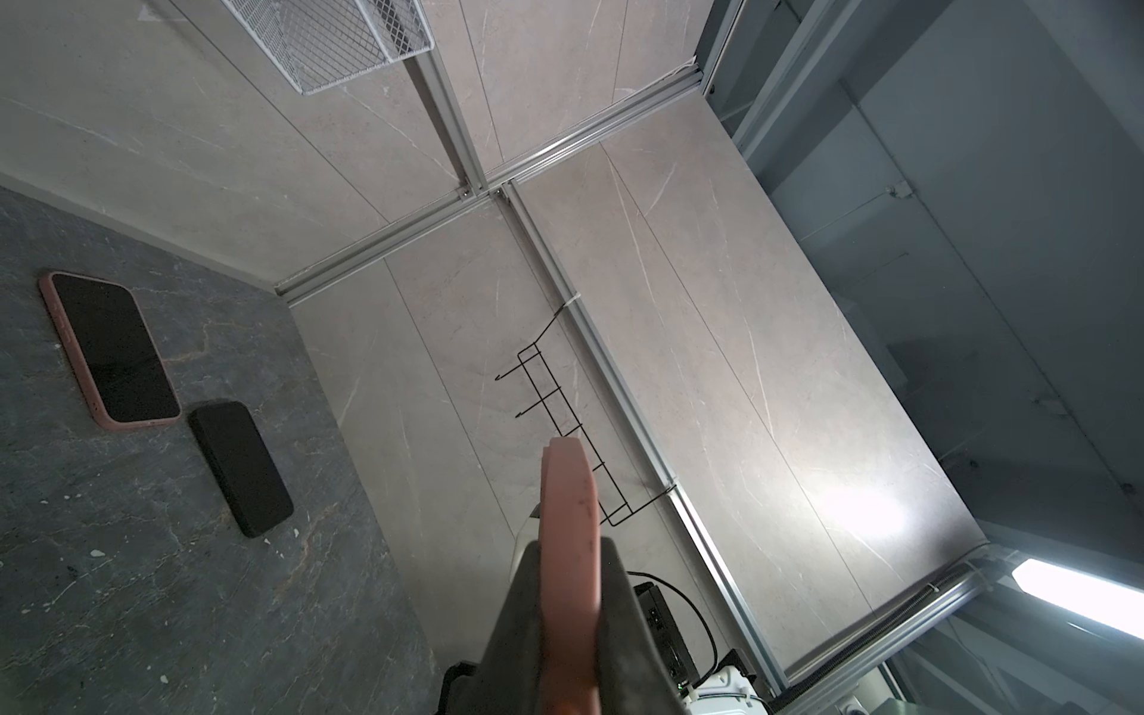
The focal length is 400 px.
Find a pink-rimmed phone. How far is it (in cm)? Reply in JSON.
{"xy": [97, 346], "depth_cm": 37.5}
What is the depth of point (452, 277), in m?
0.82
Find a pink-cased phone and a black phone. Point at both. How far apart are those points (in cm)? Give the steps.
Pink-cased phone: at (105, 420), depth ≈ 35.3 cm
Black phone: at (224, 428), depth ≈ 46.4 cm
Offset in the image plane ≈ 3.0 cm
Depth offset = 46.4 - 35.3 = 11.1 cm
Total distance = sqrt(offset in the image plane^2 + depth offset^2) = sqrt(3.0^2 + 11.1^2) = 11.5 cm
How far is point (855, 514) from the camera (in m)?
0.73
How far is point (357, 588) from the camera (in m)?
0.56
